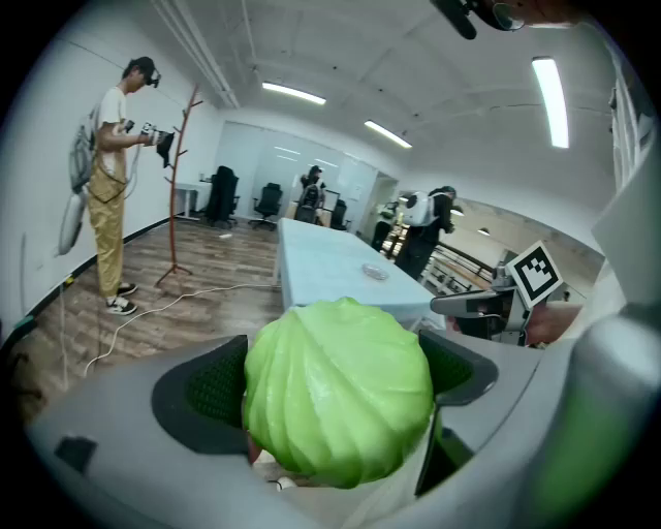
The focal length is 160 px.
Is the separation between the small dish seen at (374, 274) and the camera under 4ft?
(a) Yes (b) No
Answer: a
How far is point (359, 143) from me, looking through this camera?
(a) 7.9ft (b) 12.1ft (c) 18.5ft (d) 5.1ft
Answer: b
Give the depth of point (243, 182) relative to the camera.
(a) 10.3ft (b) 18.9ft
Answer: a
